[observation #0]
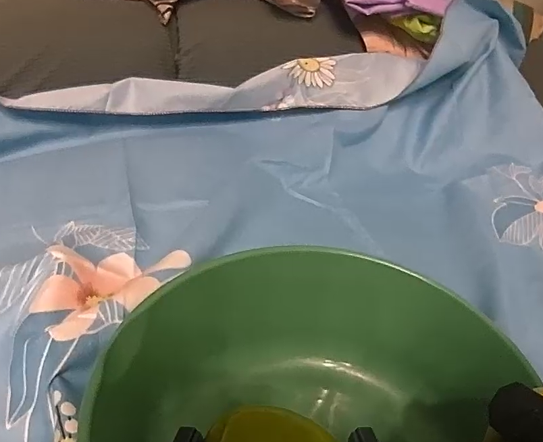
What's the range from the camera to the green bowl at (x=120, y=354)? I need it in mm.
About 152 millimetres
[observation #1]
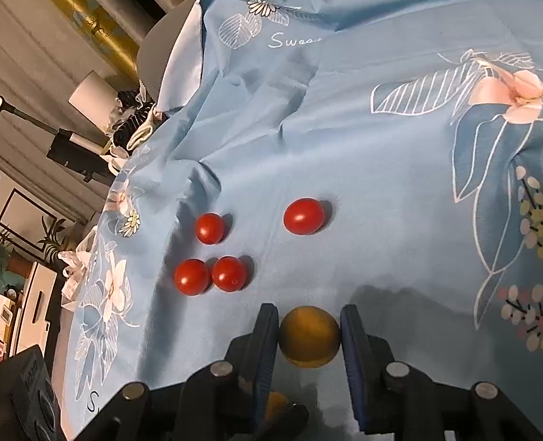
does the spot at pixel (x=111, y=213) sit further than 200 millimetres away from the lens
Yes
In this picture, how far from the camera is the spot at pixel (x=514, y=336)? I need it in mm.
About 92 millimetres
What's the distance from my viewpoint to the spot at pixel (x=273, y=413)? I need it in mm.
About 129 millimetres
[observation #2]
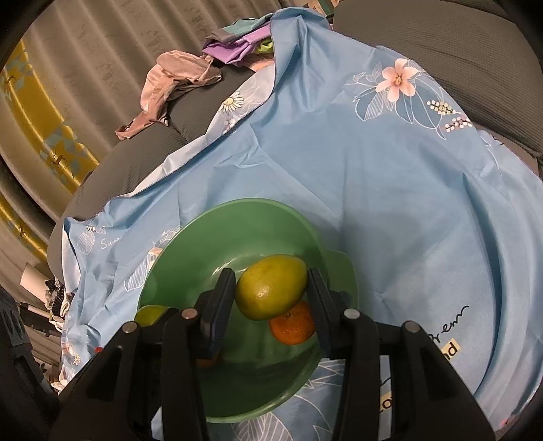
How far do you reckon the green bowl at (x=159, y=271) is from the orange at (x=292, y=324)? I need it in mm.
About 163 millimetres
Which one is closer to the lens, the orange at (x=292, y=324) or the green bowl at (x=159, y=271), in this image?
The orange
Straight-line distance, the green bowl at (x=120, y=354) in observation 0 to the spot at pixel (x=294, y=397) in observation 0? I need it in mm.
About 108 millimetres
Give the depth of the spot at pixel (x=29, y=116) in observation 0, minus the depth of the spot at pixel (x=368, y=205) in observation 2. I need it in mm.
190 millimetres
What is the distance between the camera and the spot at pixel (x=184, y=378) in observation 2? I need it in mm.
About 43 millimetres
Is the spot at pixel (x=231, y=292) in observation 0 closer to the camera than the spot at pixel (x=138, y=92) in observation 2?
Yes
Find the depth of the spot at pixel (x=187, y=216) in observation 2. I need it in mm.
About 374 millimetres
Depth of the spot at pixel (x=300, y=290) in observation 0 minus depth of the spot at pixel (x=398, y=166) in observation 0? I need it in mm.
About -319 millimetres
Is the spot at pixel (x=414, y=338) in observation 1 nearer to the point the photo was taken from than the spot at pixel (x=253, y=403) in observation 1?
No
